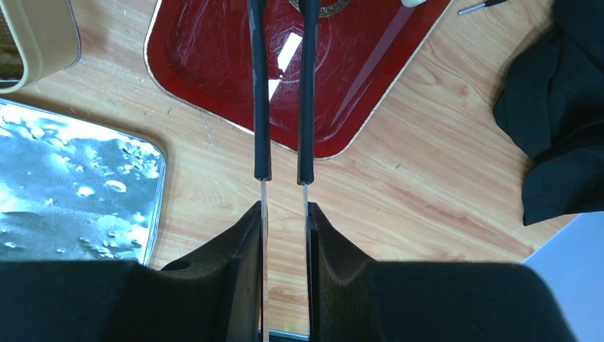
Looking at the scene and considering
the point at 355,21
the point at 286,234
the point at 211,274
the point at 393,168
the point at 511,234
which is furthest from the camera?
the point at 511,234

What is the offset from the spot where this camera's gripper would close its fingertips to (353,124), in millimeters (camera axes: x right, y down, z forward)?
(51, -57, 107)

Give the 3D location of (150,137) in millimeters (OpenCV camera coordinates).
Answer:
(-121, -26, 249)

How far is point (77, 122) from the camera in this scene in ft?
0.766

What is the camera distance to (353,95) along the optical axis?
0.257 m

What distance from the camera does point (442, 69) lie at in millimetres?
257

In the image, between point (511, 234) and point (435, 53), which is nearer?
point (435, 53)

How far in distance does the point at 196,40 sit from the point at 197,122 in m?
0.064

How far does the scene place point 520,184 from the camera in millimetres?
340

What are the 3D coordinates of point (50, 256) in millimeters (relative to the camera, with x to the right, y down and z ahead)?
(-242, 85, 296)

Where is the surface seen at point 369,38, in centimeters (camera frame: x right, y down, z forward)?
(5.4, -10.0, 23.4)

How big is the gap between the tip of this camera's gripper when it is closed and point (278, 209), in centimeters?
16.2

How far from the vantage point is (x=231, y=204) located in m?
0.298

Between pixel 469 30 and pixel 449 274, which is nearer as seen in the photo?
pixel 449 274

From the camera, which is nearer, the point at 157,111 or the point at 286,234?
the point at 157,111

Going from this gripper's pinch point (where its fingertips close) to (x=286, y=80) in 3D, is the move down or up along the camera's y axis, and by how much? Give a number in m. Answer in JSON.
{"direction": "up", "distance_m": 0.090}

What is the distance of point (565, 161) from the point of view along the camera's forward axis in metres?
0.311

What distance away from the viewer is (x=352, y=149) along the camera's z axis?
0.285 m

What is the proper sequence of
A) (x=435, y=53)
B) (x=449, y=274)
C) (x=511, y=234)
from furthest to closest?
(x=511, y=234), (x=435, y=53), (x=449, y=274)

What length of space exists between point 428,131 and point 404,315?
284 mm

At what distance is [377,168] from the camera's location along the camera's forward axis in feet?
0.986

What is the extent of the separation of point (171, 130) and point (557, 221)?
18.17 inches

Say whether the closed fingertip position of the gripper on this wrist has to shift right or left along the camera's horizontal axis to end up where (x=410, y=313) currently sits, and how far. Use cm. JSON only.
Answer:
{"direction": "right", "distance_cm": 1.7}

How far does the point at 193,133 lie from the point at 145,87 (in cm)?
4.9

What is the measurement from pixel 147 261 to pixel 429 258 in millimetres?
328

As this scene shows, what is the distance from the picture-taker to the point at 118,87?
0.747 ft

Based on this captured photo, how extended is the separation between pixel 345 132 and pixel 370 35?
78mm
